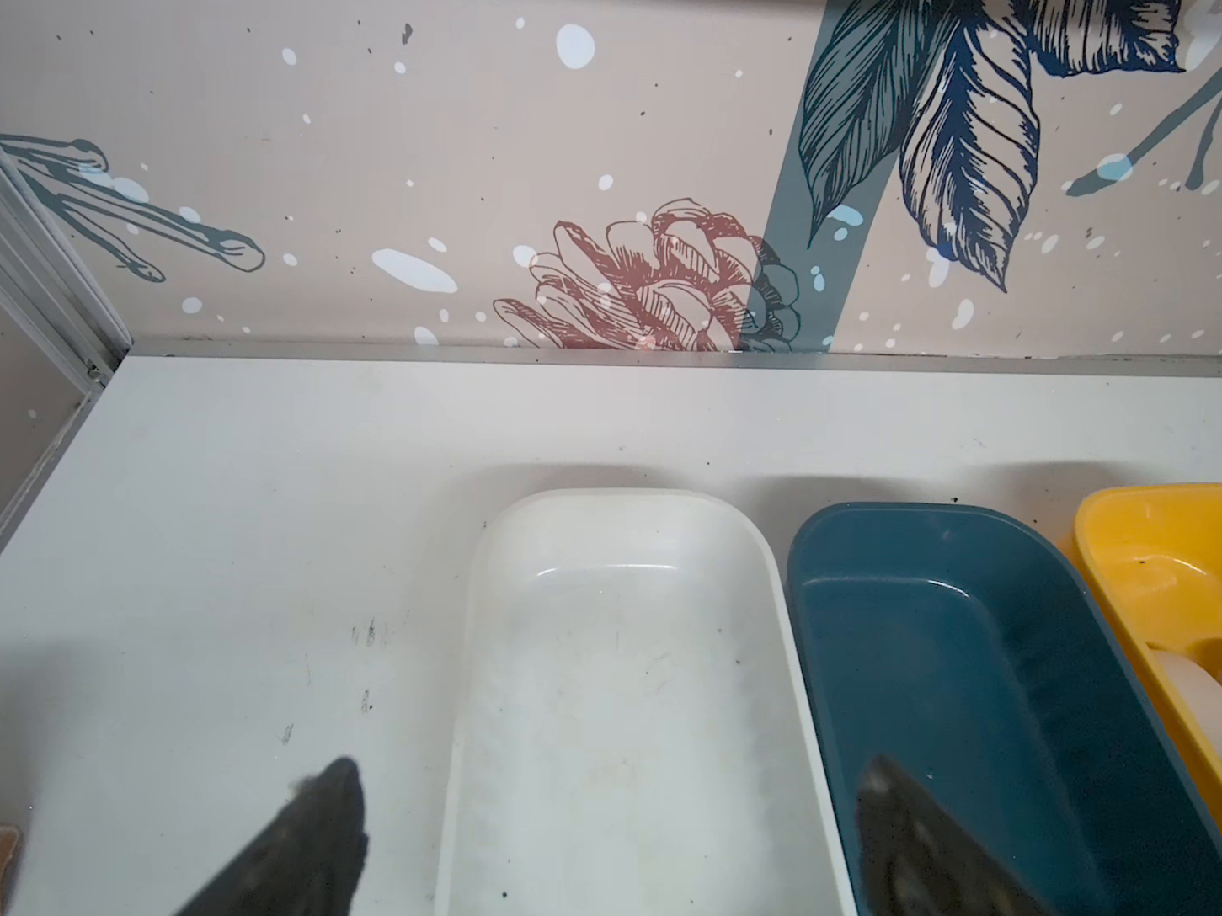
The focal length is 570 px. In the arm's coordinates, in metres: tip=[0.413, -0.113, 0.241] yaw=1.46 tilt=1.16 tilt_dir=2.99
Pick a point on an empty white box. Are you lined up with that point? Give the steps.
Empty white box: at (616, 664)
Spot straight below the gripper: (570, 895)
Error right in the image ≈ 0.023 m
Error up in the image ≈ 0.102 m
Image right, in the arm's axes = (cos(yaw), sin(yaw)) = (cos(1.46), sin(1.46)) = (0.111, 0.994)
Image up, in the arm's axes = (-sin(yaw), cos(yaw)) = (-0.994, 0.111)
Move = error right × image right + error up × image up = 0.023 × (0.111, 0.994) + 0.102 × (-0.994, 0.111) = (-0.099, 0.034) m
New position = tip + move = (0.413, -0.113) + (-0.099, 0.034) = (0.314, -0.079) m
Length of the move = √((-0.099)² + 0.034²) = 0.105 m
Lined up (within 0.02 m)? 0.105 ≥ 0.02, so no
